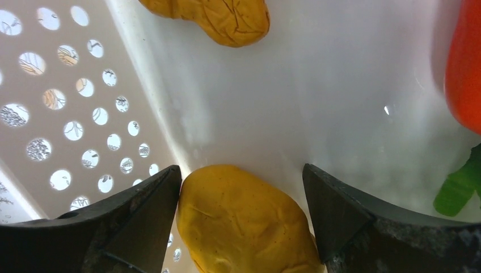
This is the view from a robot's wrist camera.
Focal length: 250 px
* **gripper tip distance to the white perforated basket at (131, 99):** 7.5cm.
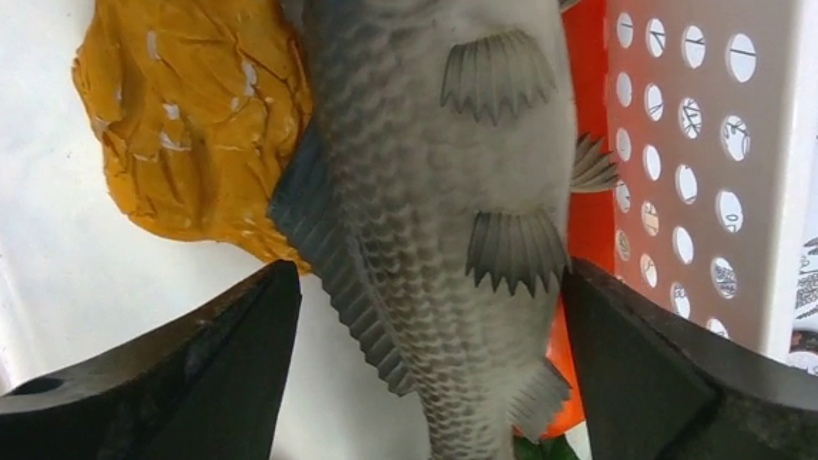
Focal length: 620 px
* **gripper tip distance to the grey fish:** 4.6cm.
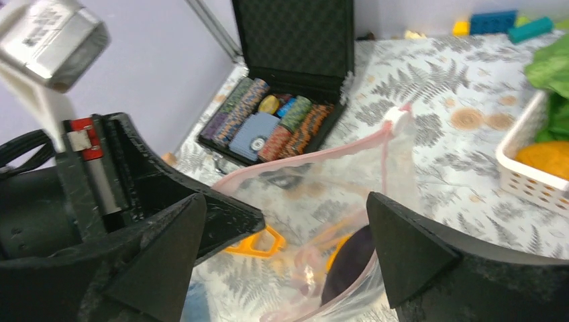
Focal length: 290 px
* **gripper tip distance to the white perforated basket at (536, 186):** 30.1cm.
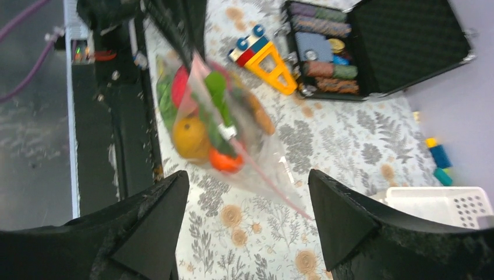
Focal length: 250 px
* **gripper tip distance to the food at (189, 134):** 17.4cm.
